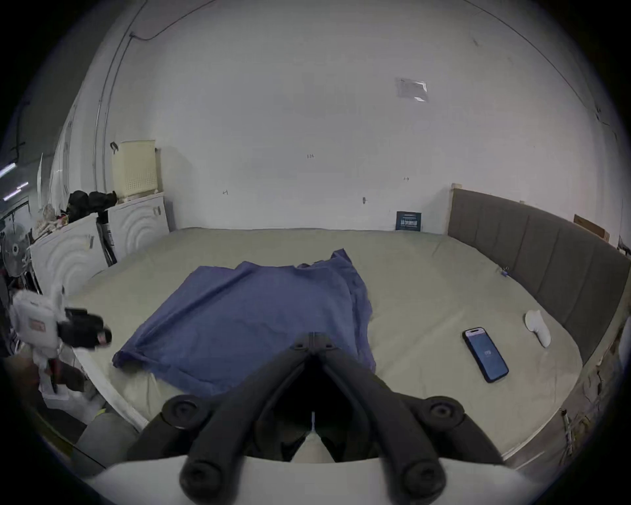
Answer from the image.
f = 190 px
<question>I want the one farther from the camera, the point at (399, 100) or the point at (412, 348).</question>
<answer>The point at (399, 100) is further.</answer>
<question>Depth reading at the point at (381, 199)?</question>
<answer>I'd estimate 44.5 inches.</answer>
<question>Depth comparison between the point at (326, 151) and the point at (222, 210): which is farther?</question>
<answer>That would be the point at (222, 210).</answer>
<question>how far away is the point at (381, 199) from the point at (399, 100)</question>
<answer>About 27.5 inches, straight-line.</answer>
<question>From this vantage point, how far off is the point at (421, 214)?</question>
<answer>Its depth is about 44.2 inches.</answer>
<question>How far off is the point at (175, 180) from whoever took this picture?</question>
<answer>Roughly 49.2 inches from the viewpoint.</answer>
<question>Distance of the point at (421, 214) relative to the point at (412, 348)?</question>
<answer>Best guess: 41.5 inches.</answer>
